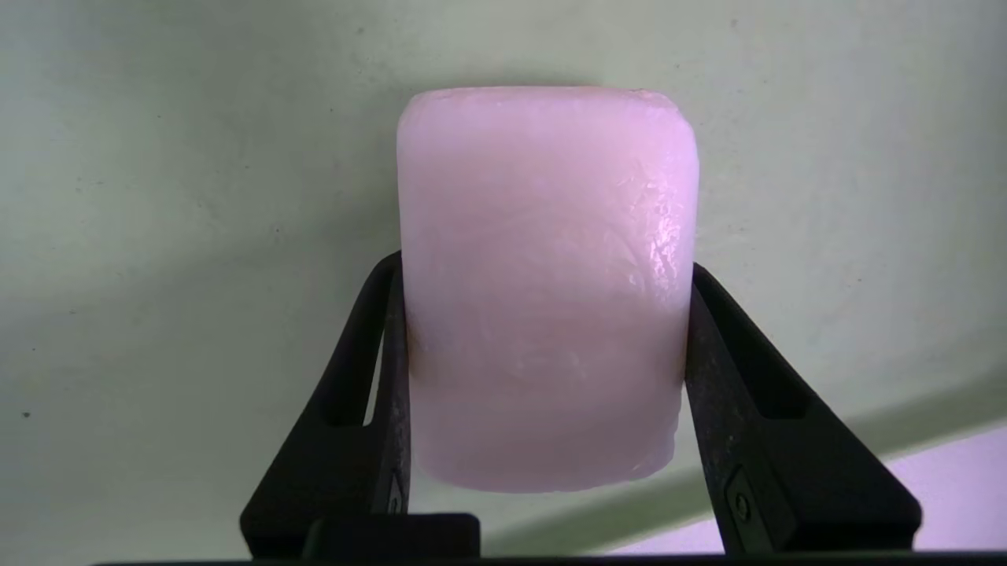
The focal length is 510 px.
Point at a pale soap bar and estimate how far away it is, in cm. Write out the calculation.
Pixel: (543, 291)
Endpoints: (547, 86), (547, 491)
Size in pixels = 491 - 86 = 405 px
Real size: about 9.0 cm
Distance from the camera = focal length * real size / size in pixels = 510 * 9.0 / 405 = 11.3 cm
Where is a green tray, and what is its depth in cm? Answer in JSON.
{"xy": [156, 196], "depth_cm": 12.7}
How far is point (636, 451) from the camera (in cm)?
11.7
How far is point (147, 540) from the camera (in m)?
0.147
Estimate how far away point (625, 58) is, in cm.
12.6
